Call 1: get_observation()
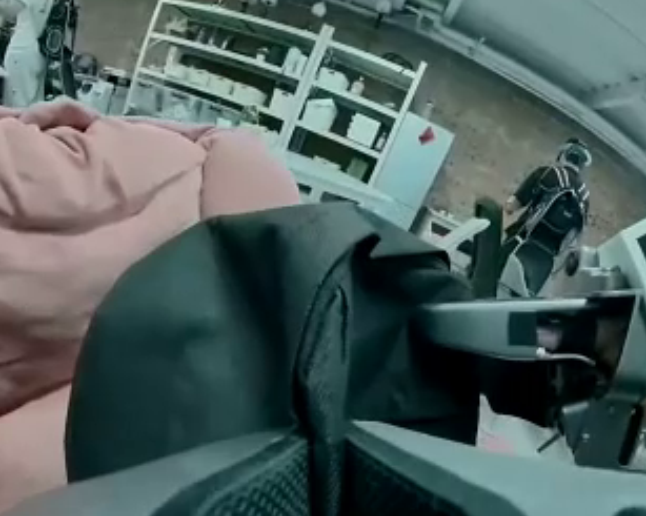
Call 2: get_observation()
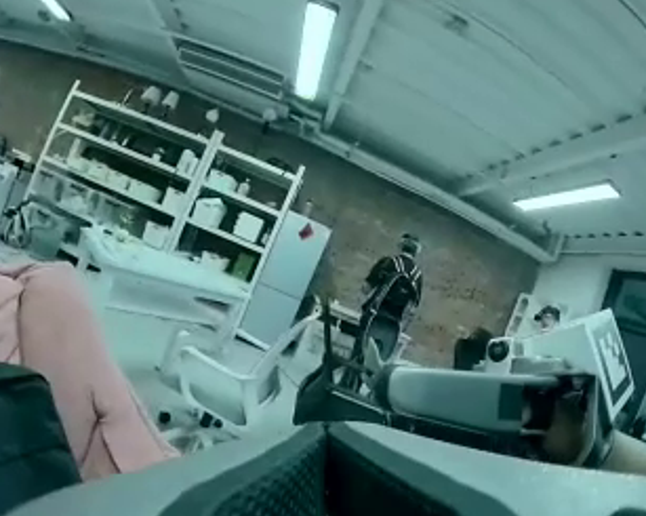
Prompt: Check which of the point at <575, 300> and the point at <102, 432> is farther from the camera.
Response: The point at <575, 300> is deeper.

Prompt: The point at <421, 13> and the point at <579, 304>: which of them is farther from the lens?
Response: Probably the point at <579, 304>.

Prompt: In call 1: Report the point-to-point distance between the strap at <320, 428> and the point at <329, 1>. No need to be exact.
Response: Just about 4.3 metres.

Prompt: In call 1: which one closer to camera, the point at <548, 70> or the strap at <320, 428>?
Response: That would be the strap at <320, 428>.

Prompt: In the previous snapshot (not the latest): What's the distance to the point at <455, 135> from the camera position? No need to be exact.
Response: It's roughly 3.4 metres from the lens.

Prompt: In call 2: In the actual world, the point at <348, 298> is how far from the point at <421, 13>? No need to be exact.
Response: ~3.2 metres

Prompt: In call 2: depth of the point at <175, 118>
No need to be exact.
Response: About 3.5 metres.

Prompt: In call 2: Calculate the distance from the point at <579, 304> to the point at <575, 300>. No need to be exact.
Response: They're about 0.1 metres apart.

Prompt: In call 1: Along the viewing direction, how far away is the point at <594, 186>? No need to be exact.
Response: That's 3.4 metres.

